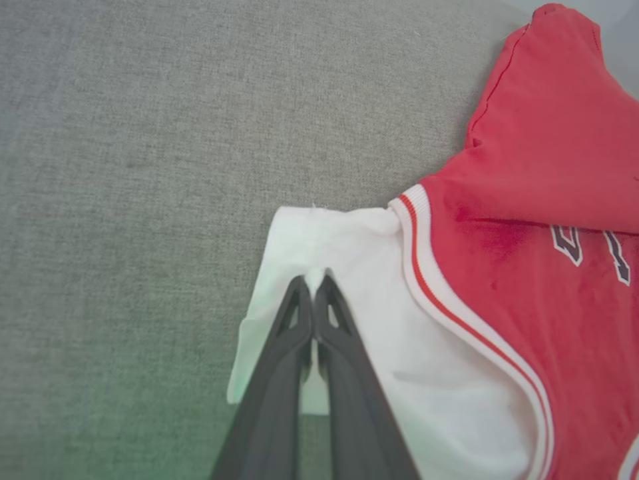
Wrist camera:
Is the distance from the camera to the spot at pixel (x=397, y=47) greater than the distance to the spot at pixel (x=122, y=34)? Reply YES or NO.
YES.
Is the distance from the camera to the spot at pixel (x=514, y=115) greater than the distance to the spot at pixel (x=250, y=23)? Reply YES or NO.
YES.
Is the distance from the camera to the spot at pixel (x=538, y=291) greater than the distance to the spot at pixel (x=186, y=169)? Reply YES or NO.
YES.
